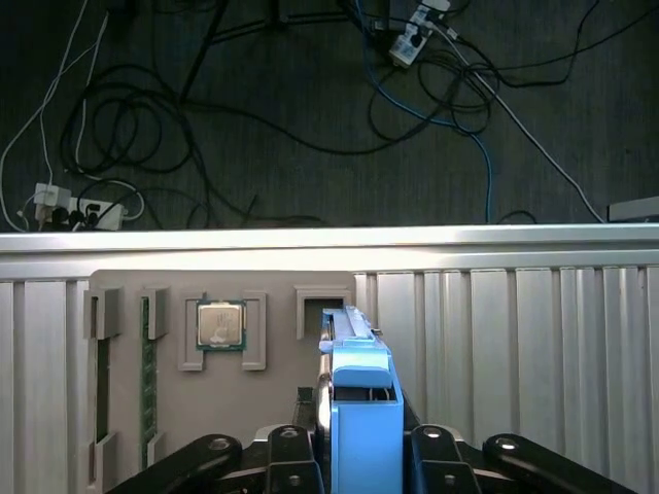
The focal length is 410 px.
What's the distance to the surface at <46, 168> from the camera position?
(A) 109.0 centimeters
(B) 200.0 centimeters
A
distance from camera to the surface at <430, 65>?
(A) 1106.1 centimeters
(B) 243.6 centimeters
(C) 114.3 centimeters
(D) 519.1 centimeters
C
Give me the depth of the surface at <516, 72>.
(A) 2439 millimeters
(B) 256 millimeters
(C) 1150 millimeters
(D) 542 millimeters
C
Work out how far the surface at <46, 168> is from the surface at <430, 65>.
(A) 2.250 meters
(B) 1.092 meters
B
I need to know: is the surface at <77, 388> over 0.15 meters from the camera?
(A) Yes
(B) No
A
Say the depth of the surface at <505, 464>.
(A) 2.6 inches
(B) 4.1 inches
B
